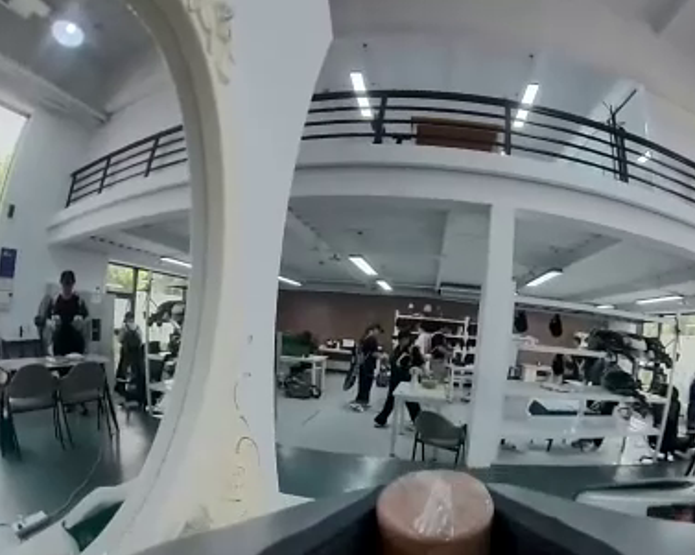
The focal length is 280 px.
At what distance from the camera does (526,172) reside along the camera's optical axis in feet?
6.738

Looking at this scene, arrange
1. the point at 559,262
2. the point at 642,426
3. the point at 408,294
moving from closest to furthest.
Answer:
1. the point at 642,426
2. the point at 559,262
3. the point at 408,294

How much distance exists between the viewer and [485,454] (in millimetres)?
1769

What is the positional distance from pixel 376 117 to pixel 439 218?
1219 millimetres

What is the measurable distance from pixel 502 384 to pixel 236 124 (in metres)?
2.250

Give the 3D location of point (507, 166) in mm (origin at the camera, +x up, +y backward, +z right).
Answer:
(1001, -2104, 1268)

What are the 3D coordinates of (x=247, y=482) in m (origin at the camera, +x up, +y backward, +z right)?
(-0.320, -0.386, -0.185)

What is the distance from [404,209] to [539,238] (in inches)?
67.18

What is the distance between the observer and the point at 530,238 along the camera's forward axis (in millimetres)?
2975

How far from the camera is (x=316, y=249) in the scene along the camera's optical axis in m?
4.490

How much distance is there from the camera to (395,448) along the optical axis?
2.587 meters

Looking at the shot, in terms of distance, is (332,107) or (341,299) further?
(341,299)

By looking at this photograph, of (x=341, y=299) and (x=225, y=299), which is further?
(x=341, y=299)

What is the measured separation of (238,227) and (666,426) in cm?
390.5

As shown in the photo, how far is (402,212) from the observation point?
2.875 m

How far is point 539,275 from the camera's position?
140.39 inches

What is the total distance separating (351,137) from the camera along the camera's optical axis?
282.7 centimetres

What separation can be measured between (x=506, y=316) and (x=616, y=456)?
225.4cm

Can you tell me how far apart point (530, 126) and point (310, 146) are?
2146 mm

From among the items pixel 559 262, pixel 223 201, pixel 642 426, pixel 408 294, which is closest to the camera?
pixel 223 201

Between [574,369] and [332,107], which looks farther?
[332,107]

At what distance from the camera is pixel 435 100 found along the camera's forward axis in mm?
2685

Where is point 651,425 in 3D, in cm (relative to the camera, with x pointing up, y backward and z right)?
(-138.7, -151.5, 315.1)
